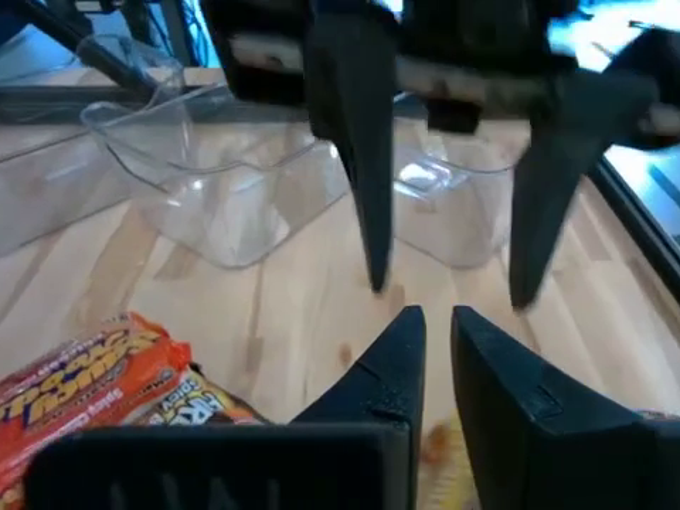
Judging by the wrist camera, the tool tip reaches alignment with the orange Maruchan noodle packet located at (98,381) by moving down.
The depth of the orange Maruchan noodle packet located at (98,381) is 24 centimetres.
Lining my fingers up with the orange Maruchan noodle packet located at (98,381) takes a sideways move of 17 centimetres to the left.
